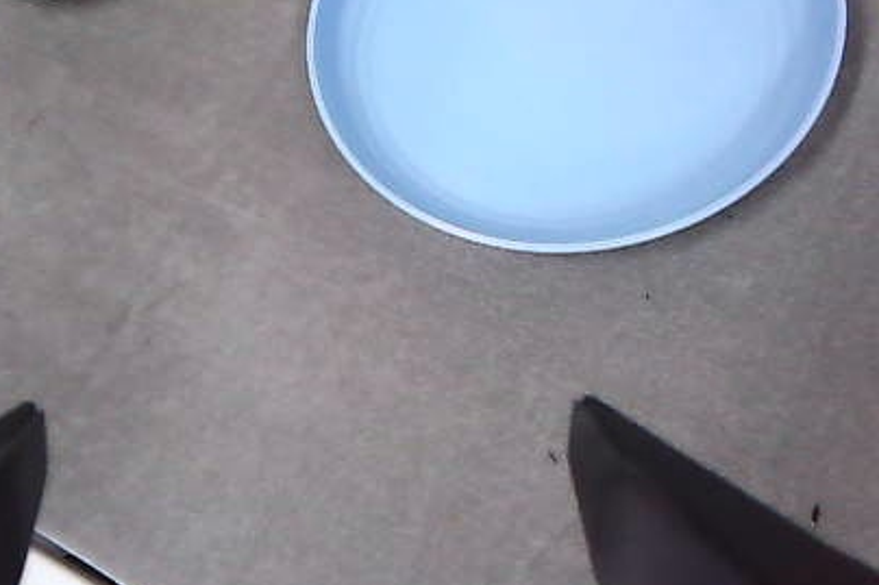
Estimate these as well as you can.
forward gap from the fingertips along the approach axis to the plate located at (575, 27): 29.3 cm
end effector lateral offset to the plate located at (575, 27): right by 10.9 cm
